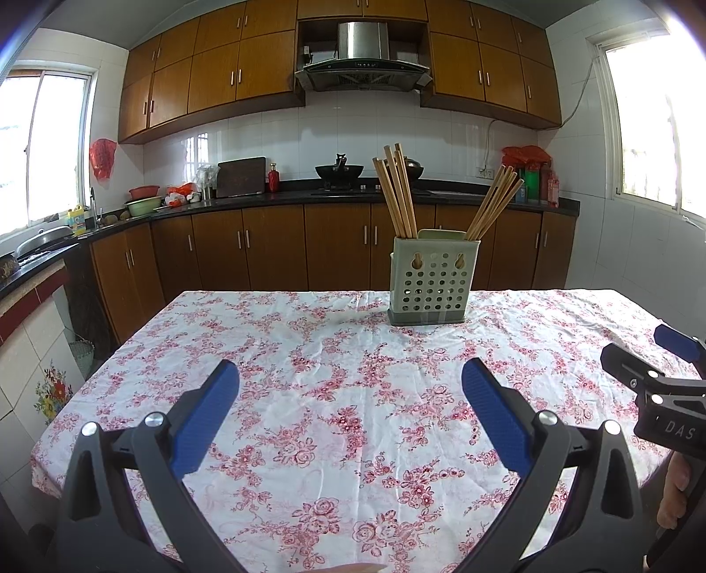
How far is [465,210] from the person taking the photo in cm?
147.1

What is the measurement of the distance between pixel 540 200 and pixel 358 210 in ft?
4.92

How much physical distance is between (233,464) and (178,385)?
149 millimetres

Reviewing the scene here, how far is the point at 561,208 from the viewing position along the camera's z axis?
1.45 metres

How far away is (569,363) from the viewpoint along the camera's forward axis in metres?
0.30

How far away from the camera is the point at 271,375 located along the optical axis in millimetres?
314

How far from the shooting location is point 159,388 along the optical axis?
0.26 m

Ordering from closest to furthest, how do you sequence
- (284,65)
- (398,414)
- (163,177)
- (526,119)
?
1. (398,414)
2. (284,65)
3. (526,119)
4. (163,177)

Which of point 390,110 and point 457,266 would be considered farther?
point 390,110

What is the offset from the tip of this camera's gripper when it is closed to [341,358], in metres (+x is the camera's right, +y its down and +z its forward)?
(-0.013, 0.059, 0.221)

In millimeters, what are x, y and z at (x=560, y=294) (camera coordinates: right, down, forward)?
(525, 16, 533)

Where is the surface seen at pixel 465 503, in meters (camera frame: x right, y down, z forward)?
(0.093, 0.176, 0.153)

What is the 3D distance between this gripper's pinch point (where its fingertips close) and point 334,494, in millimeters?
140

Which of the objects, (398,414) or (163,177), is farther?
(163,177)

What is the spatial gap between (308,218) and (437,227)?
0.75m

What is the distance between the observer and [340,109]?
1.74 m

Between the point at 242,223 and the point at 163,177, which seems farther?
the point at 163,177

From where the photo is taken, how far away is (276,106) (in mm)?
1653

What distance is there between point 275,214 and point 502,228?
4.579 ft

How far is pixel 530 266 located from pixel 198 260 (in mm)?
2254

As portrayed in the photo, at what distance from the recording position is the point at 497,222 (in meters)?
1.49

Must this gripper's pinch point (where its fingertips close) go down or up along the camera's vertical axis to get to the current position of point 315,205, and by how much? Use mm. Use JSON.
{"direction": "up", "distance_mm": 498}

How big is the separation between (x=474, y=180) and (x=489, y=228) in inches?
26.08

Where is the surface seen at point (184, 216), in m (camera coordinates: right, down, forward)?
(-1.084, -0.465, 1.478)

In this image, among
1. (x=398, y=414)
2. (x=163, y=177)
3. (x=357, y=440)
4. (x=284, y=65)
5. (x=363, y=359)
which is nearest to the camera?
(x=357, y=440)

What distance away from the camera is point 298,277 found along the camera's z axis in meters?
1.63

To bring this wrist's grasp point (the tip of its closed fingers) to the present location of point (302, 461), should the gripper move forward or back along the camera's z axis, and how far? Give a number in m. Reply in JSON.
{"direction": "forward", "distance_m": 0.072}
